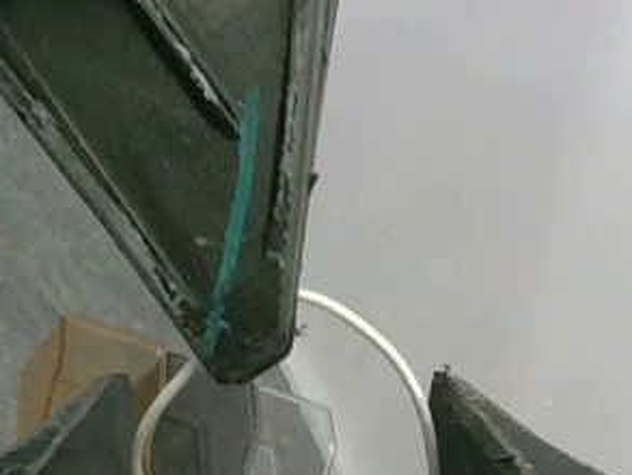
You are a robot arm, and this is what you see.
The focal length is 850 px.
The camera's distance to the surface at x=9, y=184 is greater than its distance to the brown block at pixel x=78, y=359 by 110 mm.
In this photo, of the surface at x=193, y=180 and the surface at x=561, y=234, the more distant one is the surface at x=561, y=234.
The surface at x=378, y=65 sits 780 mm from the camera.
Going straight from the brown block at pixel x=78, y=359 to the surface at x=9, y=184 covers 188 mm.
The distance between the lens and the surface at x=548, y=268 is 672 mm.
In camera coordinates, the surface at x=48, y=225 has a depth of 683 mm.
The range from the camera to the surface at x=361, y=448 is 764 mm.
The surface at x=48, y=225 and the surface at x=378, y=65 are 325 mm apart.
